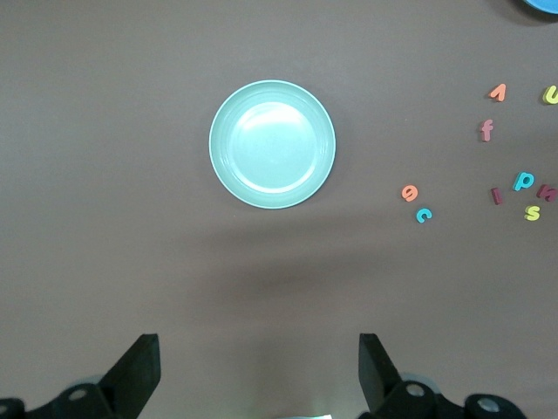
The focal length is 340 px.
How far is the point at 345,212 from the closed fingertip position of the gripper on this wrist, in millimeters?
427

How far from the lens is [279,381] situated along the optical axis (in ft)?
2.083

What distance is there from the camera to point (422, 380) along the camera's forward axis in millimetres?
625

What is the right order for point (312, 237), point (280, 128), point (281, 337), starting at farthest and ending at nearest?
point (281, 337), point (312, 237), point (280, 128)

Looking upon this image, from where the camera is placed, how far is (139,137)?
551 millimetres

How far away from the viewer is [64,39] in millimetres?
524

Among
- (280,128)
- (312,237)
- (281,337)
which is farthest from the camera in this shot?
(281,337)

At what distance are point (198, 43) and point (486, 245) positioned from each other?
1.901 feet

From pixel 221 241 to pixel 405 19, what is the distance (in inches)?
17.95

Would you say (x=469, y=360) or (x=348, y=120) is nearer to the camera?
(x=348, y=120)

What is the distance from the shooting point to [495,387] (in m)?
0.627

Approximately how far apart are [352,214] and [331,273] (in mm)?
111

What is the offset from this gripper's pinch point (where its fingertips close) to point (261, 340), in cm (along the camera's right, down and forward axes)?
(-2.6, 17.0, 45.4)

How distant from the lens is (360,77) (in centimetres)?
52.7

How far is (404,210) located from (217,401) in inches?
19.62

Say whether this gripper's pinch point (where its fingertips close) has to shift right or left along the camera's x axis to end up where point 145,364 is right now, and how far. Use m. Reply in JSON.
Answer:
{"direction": "left", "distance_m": 0.045}

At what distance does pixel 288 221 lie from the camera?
0.574 meters

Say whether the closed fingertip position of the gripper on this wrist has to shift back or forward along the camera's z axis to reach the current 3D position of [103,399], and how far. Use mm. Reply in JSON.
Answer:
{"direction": "back", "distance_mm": 63}

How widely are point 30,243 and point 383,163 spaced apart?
626 mm

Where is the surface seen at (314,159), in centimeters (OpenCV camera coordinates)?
(5.2, -8.7, 54.5)

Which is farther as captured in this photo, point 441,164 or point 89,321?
point 89,321

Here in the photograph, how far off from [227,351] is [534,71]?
0.693 meters

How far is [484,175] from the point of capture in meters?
0.552

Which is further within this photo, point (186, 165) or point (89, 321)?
point (89, 321)

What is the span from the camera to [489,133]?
533mm

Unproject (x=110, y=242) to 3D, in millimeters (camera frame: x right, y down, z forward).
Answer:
(-300, 50, 588)

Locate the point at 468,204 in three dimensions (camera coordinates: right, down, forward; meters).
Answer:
(0.313, -0.015, 0.563)
